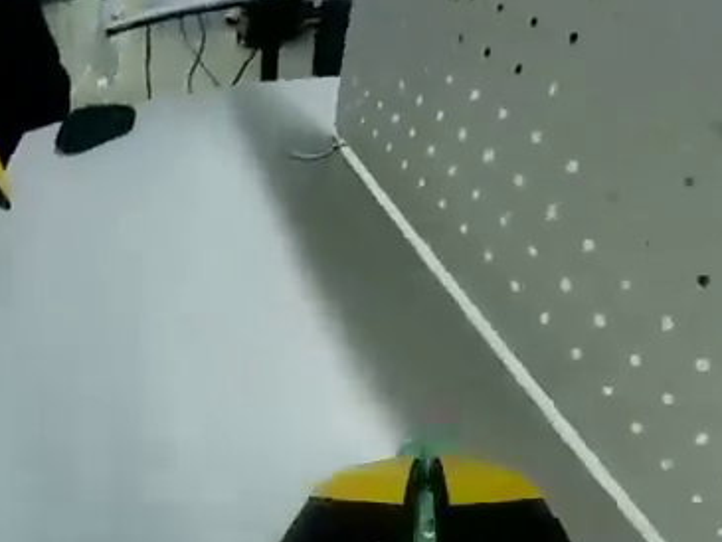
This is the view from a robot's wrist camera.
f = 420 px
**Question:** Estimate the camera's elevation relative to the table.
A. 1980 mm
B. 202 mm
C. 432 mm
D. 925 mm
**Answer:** B

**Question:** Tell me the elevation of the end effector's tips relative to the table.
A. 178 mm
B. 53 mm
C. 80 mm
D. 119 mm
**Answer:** C

